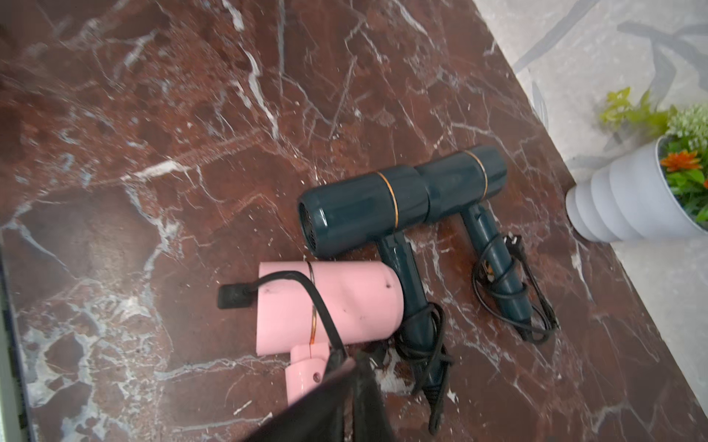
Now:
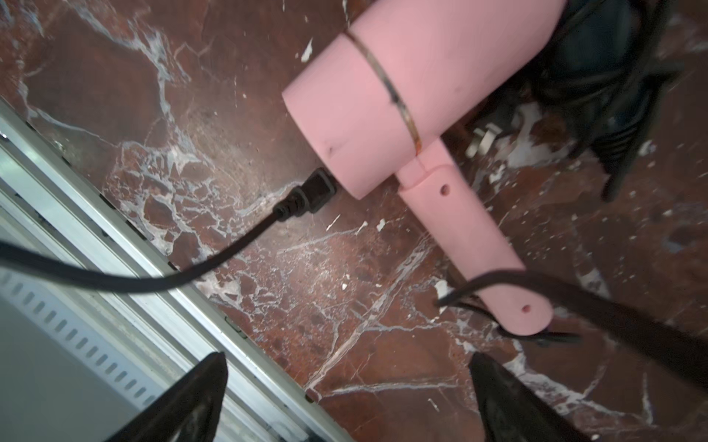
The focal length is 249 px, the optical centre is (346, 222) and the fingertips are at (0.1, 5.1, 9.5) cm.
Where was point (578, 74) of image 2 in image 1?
[413, 347]
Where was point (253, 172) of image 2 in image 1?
[192, 340]
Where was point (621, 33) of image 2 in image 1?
[429, 334]
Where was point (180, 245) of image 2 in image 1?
[62, 398]
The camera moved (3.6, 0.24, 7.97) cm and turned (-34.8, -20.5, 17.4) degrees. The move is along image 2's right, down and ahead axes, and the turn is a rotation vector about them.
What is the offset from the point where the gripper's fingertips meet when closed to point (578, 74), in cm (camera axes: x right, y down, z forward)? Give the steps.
In image 1: (413, 347)
Lens distortion: small, but non-square pixels can throw off triangulation
Estimated depth ≈ 12.1 cm
Right of the camera ≈ 11.4 cm
Down from the camera ≈ -6.8 cm
Offset = (right, down, depth) - fingertips = (11.4, -6.8, 12.1) - (0.1, 5.1, 9.5) = (11.3, -11.9, 2.6) cm
Between the fingers? no
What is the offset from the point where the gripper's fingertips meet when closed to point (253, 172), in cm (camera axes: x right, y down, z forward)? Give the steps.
In image 1: (192, 340)
Lens distortion: small
Corrected for the turn = (192, 340) rotated by (34.8, 20.5, -17.4) degrees = (318, 197)
Parallax in x = 318 - 253 = 65 px
Pixels from centre = 318 - 346 = -28 px
Depth = (focal length · move right - pixels from centre · move ahead) / parallax = (249 · 3.6 - (-28) · 7.97) / 65 = (896.4 - (-223.16)) / 65 = 1119.56 / 65 = 17.2 cm
Right of the camera ≈ -6.4 cm
Down from the camera ≈ -3.2 cm
Offset = (right, down, depth) - fingertips = (-6.4, -3.2, 17.2) - (0.1, 5.1, 9.5) = (-6.5, -8.3, 7.7) cm
Between the fingers? no
